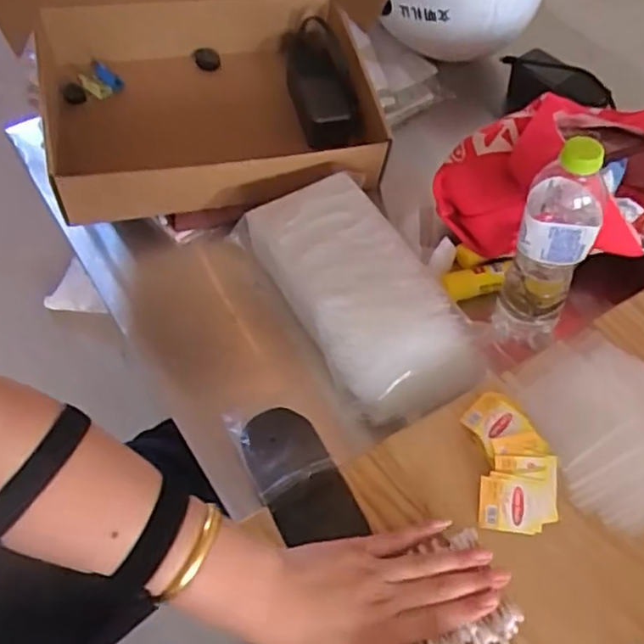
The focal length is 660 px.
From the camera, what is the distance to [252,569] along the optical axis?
43.6 centimetres

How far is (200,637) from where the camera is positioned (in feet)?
3.02

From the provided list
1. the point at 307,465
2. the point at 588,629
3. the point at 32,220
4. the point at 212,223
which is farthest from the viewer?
the point at 32,220

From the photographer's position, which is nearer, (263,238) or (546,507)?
(546,507)

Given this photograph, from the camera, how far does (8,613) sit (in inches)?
23.47

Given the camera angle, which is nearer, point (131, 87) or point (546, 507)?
point (546, 507)

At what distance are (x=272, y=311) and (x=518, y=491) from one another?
0.34 m

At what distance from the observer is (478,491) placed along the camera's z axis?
520mm

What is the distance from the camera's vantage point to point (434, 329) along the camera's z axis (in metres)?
0.60

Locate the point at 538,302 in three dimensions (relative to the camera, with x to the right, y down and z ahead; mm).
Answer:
(217, -20, 649)

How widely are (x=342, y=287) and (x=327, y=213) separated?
0.09 m

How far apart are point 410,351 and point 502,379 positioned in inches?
3.37

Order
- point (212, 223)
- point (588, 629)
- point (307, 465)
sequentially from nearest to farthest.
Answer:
1. point (588, 629)
2. point (307, 465)
3. point (212, 223)

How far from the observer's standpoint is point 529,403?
0.55 m

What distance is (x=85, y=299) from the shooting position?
4.201ft

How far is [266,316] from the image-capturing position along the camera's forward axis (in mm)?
738

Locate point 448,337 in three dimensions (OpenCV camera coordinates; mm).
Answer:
(116, 14, 602)

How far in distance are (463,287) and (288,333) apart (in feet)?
0.65

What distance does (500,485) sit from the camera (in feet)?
1.70

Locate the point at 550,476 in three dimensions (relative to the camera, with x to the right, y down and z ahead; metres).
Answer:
(0.181, 0.122, 0.517)

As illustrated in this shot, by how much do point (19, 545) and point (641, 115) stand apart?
28.33 inches

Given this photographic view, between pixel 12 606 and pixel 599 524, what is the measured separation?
498 mm

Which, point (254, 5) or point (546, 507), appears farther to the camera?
point (254, 5)
